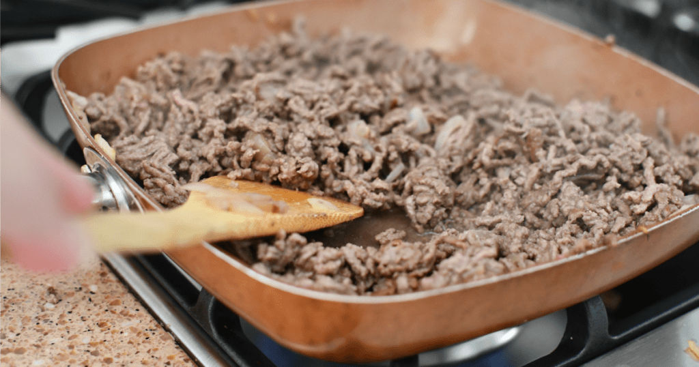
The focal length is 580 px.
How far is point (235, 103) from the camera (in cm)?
43.1
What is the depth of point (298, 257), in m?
0.327
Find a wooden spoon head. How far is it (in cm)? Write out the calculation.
Position in the image: (274, 221)
Edges: (186, 201), (361, 215)
Size in the image = sqrt((361 - 186)**2 + (215 - 201)**2) = 176 px
True size ~ 10.5 cm
Distance from the camera = focal length * true size / size in the image = 580 * 10.5 / 176 = 34.6 cm
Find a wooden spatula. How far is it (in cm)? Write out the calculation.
Position in the image: (216, 219)
Edges: (89, 233), (361, 208)
Size in the image = sqrt((361 - 89)**2 + (233 - 208)**2) = 273 px
True size ~ 13.9 cm
Distance from the camera = focal length * true size / size in the image = 580 * 13.9 / 273 = 29.5 cm
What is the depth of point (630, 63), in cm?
48.1
